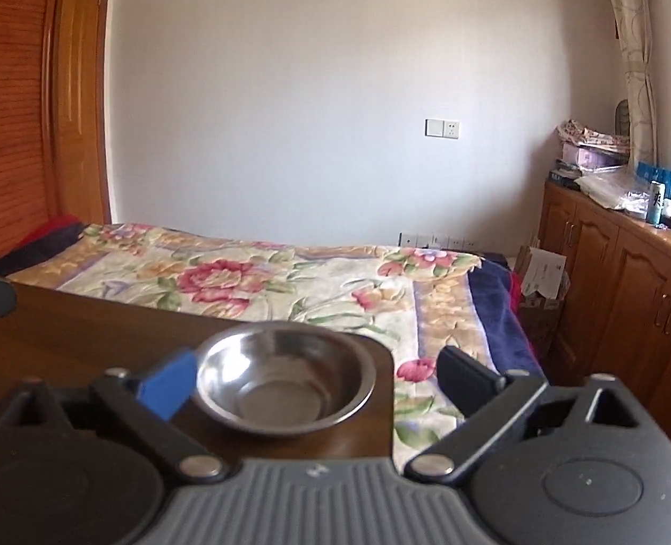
Of the bowl near 287,378 and the spot at pixel 80,175, the one in front from the camera's view is the bowl near 287,378.
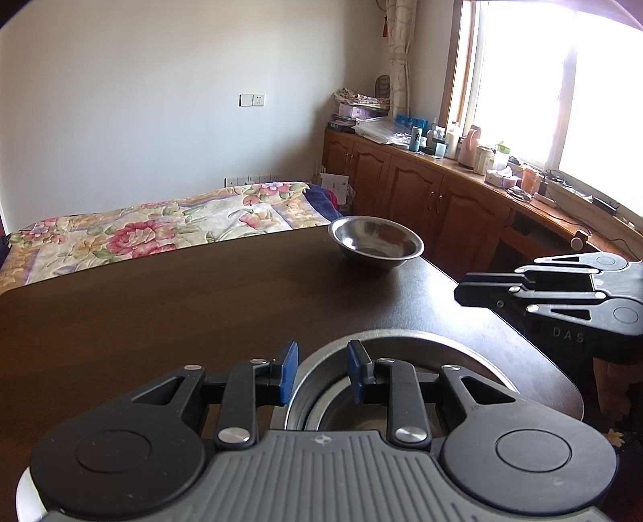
Of the spot at pixel 131,369 and the single steel bowl near 376,241, the one in front from the camera's view is the spot at pixel 131,369.
